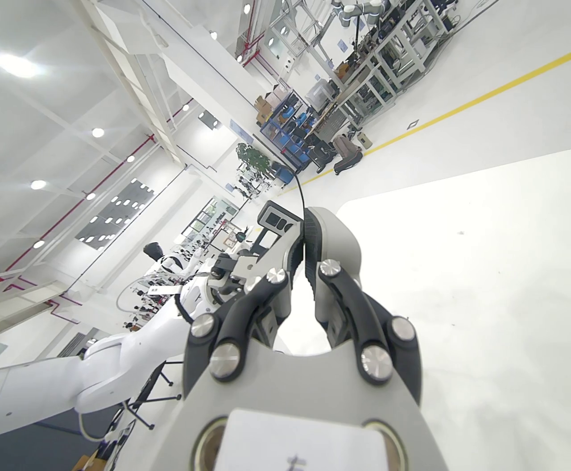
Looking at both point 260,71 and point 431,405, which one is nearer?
point 431,405

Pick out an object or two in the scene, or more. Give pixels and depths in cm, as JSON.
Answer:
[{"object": "tabletop", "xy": [468, 232], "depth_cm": 39.5}]

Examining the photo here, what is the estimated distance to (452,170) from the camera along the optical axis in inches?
56.58

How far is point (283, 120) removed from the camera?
441.5 centimetres

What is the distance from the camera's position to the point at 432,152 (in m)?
1.73

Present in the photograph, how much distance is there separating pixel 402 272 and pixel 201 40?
18.627 feet

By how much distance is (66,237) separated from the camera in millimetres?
5488

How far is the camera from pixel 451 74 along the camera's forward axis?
7.619 ft

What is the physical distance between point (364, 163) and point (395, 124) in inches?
26.07

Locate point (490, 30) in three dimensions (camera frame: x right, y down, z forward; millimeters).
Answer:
(2102, -2120, 2205)

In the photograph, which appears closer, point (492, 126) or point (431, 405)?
point (431, 405)

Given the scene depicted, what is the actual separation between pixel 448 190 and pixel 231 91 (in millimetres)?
5017

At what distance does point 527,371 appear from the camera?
0.24m

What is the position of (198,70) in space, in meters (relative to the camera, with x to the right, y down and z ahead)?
(-2.112, -3.050, 4.043)

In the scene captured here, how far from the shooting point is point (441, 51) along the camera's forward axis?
9.707 ft

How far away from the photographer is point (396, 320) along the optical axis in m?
0.07

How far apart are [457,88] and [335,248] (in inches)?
112.71

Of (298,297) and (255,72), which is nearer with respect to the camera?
(298,297)
